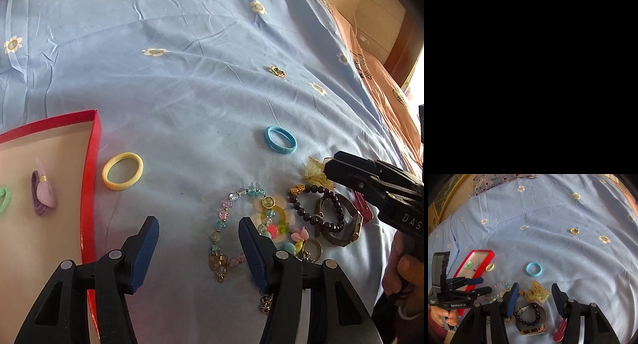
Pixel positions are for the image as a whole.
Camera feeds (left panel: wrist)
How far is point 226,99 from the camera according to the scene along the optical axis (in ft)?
0.652

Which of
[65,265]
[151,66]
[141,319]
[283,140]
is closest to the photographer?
[65,265]

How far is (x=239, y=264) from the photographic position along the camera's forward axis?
118mm

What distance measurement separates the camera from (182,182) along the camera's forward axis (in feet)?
0.480

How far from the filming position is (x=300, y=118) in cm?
20.7

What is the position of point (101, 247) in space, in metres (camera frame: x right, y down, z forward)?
(-0.083, 0.057, 0.106)

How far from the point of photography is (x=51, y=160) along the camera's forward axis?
0.411 ft

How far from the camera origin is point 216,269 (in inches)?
4.49

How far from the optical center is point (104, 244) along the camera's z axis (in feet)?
0.353

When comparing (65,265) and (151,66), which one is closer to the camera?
(65,265)

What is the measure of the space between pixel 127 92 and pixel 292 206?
220 millimetres

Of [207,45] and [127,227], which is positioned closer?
[127,227]

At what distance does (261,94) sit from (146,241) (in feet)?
0.694

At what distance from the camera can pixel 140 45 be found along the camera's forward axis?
24.9 cm

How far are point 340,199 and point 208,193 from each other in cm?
14.8

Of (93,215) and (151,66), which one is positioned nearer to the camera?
(93,215)

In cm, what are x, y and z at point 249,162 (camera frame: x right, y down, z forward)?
(3.7, -0.9, 16.8)

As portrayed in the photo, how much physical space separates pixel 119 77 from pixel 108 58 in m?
0.088

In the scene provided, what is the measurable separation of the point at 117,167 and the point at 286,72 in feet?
1.147

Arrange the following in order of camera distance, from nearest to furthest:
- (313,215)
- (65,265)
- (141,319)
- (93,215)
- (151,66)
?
1. (65,265)
2. (141,319)
3. (93,215)
4. (313,215)
5. (151,66)

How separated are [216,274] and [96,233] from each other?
9.7 cm

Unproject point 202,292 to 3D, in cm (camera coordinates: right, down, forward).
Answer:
(-0.5, 8.4, 10.2)

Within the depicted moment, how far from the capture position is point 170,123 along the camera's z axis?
0.578ft
